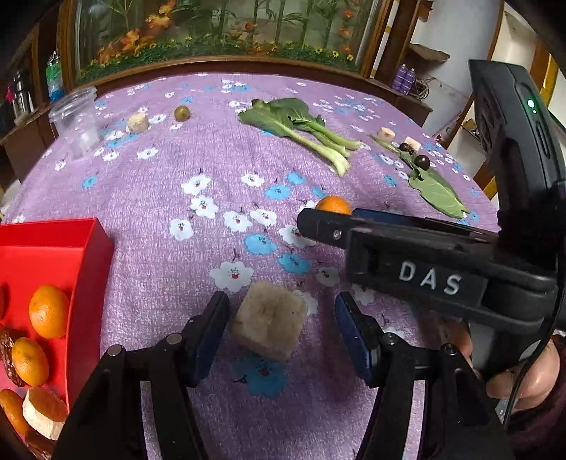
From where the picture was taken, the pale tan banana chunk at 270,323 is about 10.3 centimetres away.
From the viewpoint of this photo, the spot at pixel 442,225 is 11.4 centimetres away.
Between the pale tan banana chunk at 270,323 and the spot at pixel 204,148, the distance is 19.6 centimetres.
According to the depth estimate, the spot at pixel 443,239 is 5.3 centimetres from the camera.
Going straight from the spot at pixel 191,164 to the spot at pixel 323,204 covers 13.6 centimetres.
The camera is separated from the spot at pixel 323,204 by 15.2 centimetres.
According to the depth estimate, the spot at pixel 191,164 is 19.4 centimetres from the camera.
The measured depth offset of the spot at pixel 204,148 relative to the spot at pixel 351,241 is 14.1 centimetres.
